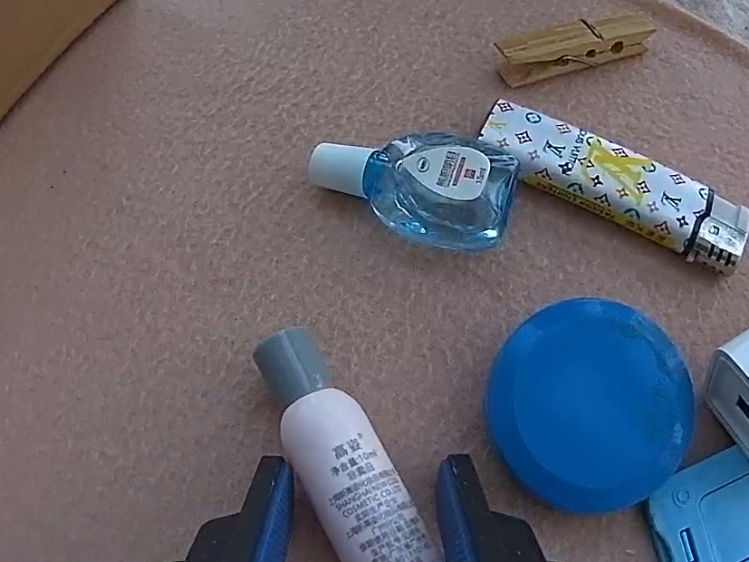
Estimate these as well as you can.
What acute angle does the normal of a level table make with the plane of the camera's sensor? 65 degrees
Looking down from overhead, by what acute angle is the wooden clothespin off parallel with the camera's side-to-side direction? 21 degrees
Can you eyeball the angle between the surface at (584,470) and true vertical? 88 degrees
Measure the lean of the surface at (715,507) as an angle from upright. 87 degrees
